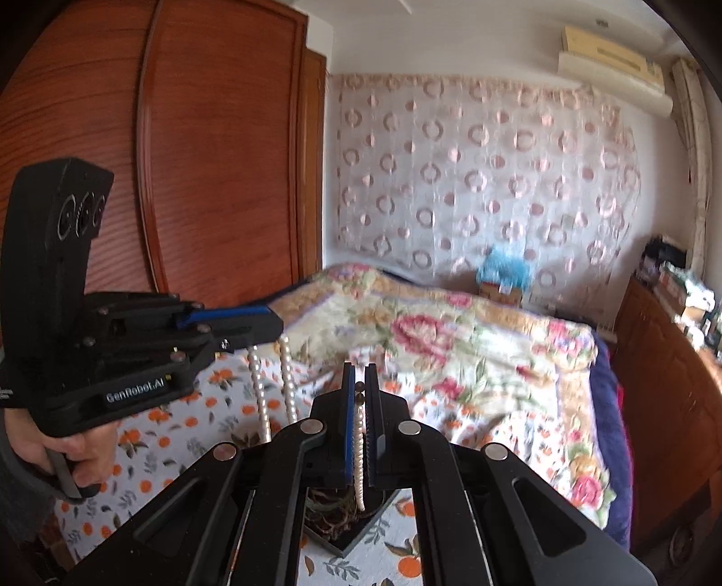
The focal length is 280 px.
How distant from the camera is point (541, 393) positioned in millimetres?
742

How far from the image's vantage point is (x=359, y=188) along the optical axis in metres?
2.037

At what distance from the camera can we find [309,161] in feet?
6.337

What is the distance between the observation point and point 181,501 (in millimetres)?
45

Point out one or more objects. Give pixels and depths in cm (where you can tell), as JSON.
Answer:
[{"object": "wooden wardrobe", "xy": [203, 180], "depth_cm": 78.5}, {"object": "thin beaded strand", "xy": [359, 451]}]

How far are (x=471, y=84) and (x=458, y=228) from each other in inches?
41.68

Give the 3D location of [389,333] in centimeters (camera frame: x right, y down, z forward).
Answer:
(11.5, 11.2, 105.8)

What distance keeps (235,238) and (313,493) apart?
3.235 feet

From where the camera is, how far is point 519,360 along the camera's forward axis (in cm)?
89.6

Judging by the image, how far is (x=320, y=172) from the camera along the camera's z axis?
2.076m

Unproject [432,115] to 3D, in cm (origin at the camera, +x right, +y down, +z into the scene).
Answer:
(49.4, -128.8, 153.3)

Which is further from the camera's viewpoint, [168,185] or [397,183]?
[397,183]

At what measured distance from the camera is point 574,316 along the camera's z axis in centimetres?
149.6

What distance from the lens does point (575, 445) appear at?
21.16 inches

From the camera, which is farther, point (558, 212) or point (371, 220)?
point (371, 220)

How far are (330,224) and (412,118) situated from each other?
43.71 inches

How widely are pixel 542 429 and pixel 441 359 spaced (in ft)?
1.391

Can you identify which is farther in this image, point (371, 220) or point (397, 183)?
point (371, 220)
